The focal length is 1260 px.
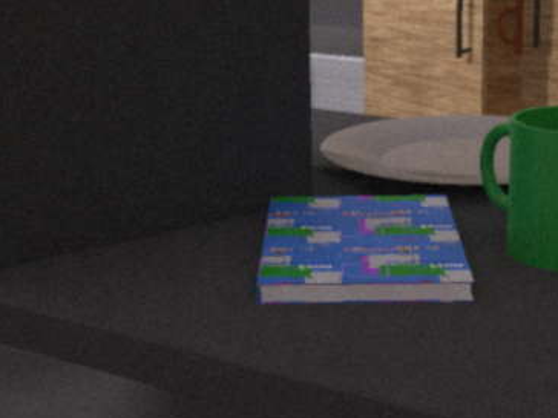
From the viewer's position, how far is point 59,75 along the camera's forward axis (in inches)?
33.20

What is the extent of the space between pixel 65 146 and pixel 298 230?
0.169 m

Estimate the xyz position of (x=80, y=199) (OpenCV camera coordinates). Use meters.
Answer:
(-0.137, -0.006, 0.873)

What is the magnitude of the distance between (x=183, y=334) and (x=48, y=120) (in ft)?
0.660

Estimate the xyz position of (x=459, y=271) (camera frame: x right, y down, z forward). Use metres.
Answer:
(0.112, 0.039, 0.783)

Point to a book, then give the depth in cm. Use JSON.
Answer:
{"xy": [362, 251], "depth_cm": 82.5}

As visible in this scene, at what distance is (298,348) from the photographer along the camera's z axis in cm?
70.6

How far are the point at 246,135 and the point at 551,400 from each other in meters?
0.378

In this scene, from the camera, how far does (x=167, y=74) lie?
89.0 centimetres

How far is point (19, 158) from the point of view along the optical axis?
840 millimetres

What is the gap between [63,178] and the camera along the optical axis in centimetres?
86.2

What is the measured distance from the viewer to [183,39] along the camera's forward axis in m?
0.891

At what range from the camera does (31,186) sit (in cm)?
85.0

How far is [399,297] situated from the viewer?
2.534 feet
